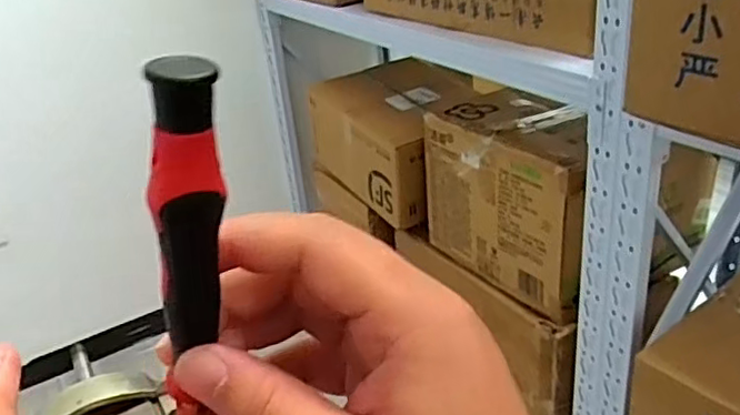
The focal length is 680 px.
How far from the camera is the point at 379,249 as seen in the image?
18.2 centimetres

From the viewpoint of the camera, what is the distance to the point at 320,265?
179 millimetres

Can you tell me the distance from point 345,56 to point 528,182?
34.01 inches

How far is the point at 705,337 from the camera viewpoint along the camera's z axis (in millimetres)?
935

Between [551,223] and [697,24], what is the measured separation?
47.2 centimetres

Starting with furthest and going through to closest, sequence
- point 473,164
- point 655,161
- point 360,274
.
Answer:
point 473,164 > point 655,161 > point 360,274

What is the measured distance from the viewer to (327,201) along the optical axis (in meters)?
1.741

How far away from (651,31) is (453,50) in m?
0.555

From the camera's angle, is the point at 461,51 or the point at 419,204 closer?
the point at 461,51

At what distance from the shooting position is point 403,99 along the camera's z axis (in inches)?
59.93

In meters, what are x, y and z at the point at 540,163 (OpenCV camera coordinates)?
(0.269, -0.069, 1.070)

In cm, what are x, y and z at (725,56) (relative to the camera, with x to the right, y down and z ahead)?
(33.7, -14.4, 64.5)

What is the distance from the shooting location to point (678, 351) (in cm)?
95.1

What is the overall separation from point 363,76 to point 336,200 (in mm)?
314

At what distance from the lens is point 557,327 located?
1145 millimetres

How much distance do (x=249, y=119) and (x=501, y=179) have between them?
903 mm

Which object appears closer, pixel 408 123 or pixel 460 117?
pixel 460 117

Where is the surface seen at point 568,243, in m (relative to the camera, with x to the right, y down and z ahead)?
(0.314, 0.057, 1.077)

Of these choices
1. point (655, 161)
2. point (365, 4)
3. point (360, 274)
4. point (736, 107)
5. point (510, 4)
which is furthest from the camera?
point (365, 4)

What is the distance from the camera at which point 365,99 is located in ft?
5.108

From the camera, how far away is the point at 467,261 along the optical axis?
4.350 ft

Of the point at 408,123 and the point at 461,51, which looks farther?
the point at 408,123

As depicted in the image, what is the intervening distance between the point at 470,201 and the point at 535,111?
0.205 m
